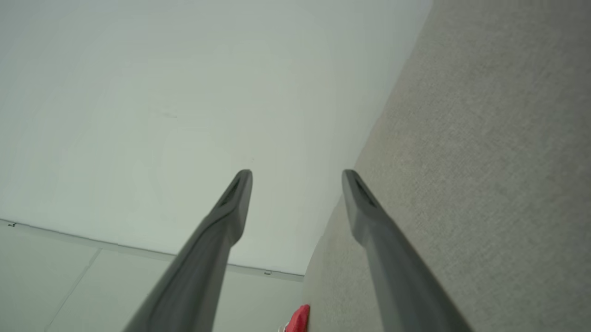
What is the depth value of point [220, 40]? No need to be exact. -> 54 centimeters
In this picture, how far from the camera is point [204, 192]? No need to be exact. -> 84 centimeters
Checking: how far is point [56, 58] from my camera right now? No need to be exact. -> 59 centimeters
